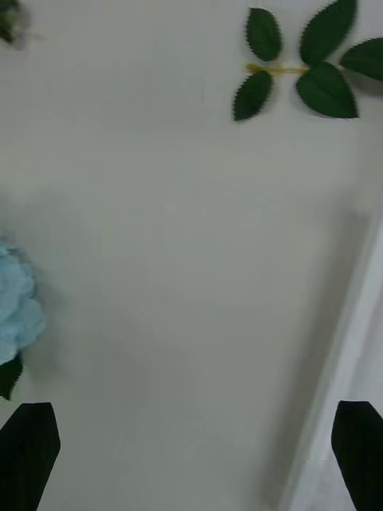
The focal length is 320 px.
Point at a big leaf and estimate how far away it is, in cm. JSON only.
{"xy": [262, 33], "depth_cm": 26.4}
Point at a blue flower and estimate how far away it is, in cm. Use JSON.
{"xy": [20, 320], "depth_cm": 33.0}
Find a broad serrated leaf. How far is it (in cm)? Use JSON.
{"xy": [323, 34], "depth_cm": 25.3}
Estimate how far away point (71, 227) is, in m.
0.35
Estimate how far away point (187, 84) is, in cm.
29.9
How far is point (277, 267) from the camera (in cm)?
28.1
